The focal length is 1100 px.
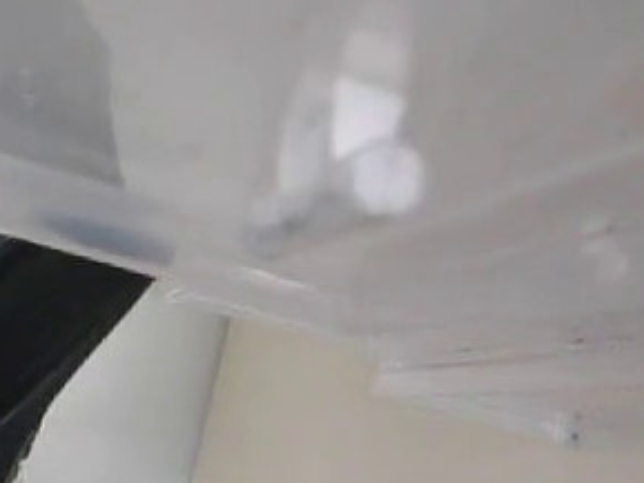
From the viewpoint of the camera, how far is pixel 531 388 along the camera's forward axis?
1.014ft

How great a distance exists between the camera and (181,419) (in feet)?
2.983

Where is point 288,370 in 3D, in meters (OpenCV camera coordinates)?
(-0.024, 0.094, 0.794)

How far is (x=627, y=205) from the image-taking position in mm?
184

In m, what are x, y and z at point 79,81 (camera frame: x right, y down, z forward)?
(-0.040, -0.026, 0.179)

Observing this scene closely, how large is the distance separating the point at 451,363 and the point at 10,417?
0.142 meters

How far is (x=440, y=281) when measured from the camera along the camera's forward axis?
0.835ft

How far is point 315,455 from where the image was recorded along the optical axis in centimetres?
67.4

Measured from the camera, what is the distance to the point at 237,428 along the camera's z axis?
878 millimetres

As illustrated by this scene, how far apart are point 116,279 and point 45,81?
6.1 centimetres

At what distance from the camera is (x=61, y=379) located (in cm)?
23.0

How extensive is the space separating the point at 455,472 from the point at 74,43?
35.8 centimetres

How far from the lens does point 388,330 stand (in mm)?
322

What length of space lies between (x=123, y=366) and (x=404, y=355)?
0.586m

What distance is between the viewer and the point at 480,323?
283 millimetres

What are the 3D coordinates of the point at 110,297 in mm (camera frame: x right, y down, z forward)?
(-45, 12, 230)
